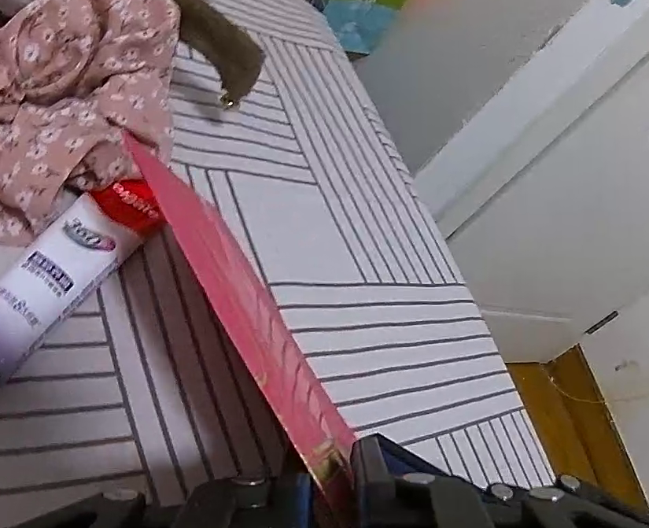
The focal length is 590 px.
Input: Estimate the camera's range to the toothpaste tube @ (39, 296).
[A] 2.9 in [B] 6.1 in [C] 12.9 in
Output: [B] 6.1 in
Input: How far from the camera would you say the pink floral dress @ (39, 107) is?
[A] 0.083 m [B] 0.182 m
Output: [B] 0.182 m
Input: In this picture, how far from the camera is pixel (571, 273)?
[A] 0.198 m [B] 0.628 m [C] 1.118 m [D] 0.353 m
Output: [C] 1.118 m
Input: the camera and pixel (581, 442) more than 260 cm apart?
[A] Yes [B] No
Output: [B] No
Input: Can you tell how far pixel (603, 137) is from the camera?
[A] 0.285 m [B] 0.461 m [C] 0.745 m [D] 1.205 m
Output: [C] 0.745 m
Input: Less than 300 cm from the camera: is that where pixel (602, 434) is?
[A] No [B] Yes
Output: [B] Yes
